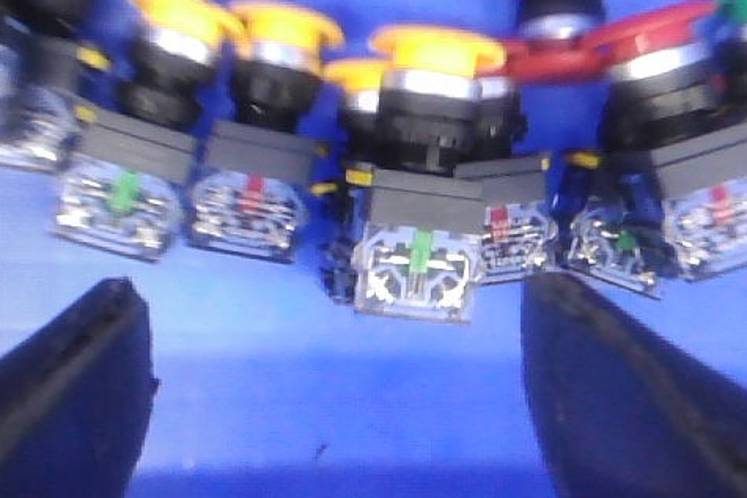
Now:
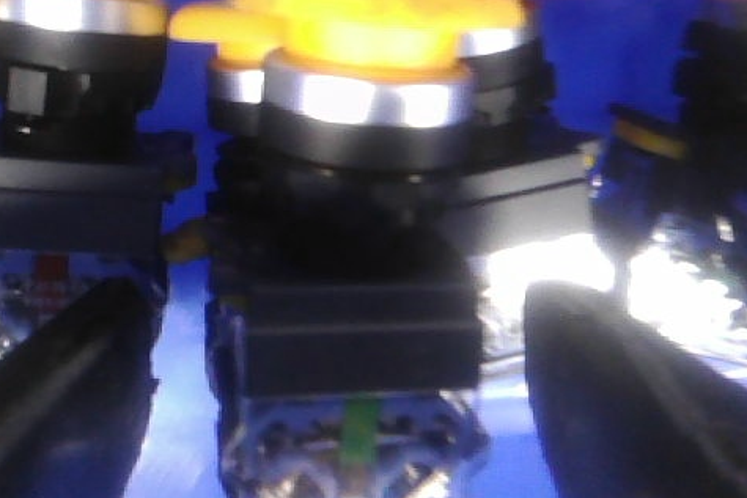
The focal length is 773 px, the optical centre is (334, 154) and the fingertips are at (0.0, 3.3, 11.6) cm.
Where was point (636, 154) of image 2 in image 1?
[574, 170]
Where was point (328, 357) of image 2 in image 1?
[410, 204]
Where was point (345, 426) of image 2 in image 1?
[416, 243]
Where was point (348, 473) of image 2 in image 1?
[413, 277]
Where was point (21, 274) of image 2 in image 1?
[239, 186]
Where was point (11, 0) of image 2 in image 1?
[253, 48]
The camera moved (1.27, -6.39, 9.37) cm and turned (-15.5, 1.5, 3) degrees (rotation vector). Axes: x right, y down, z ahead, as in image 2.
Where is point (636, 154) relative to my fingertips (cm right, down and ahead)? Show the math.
Same point in image 1: (574, 170)
Lens distortion: small
Corrected for the turn = (574, 170) rotated by (15.5, -1.5, -3) degrees = (555, -55)
Parallax in y = -55 - 154 = -209 px
Pixels from centre = -55 - 154 = -209 px
Depth = (focal length * move down - pixels from centre * move ahead) / parallax = (773 * (-6.39) - (-209) * 9.37) / (-209) = (-4939.47 - (-1958.33)) / (-209) = -2981.14 / (-209) = 14.3 cm
Right of the camera = (x - centre x) * depth / focal length = (636 - 334) * 14.3 / 773 = 5.6 cm
Down from the camera = (y - centre y) * depth / focal length = (154 - 154) * 14.3 / 773 = 0.0 cm
Offset = (right, down, depth) - fingertips = (5.6, 0.0, 14.3) - (0.0, 3.3, 11.6) = (5.6, -3.3, 2.7) cm
Between the fingers? no
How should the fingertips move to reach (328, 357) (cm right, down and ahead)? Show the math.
Same point in image 1: (410, 204)
Lens distortion: small
Corrected for the turn = (410, 204) rotated by (15.5, -1.5, -3) degrees = (388, -11)
Parallax in y = -11 - 357 = -368 px
Pixels from centre = -11 - 154 = -165 px
Depth = (focal length * move down - pixels from centre * move ahead) / parallax = (773 * (-6.39) - (-165) * 9.37) / (-368) = (-4939.47 - (-1546.05)) / (-368) = -3393.42 / (-368) = 9.2 cm
Right of the camera = (x - centre x) * depth / focal length = (328 - 334) * 9.2 / 773 = -0.1 cm
Down from the camera = (y - centre y) * depth / focal length = (357 - 154) * 9.2 / 773 = 2.4 cm
Offset = (right, down, depth) - fingertips = (-0.1, 2.4, 9.2) - (0.0, 3.3, 11.6) = (-0.1, -0.9, -2.4) cm
Between the fingers? maybe
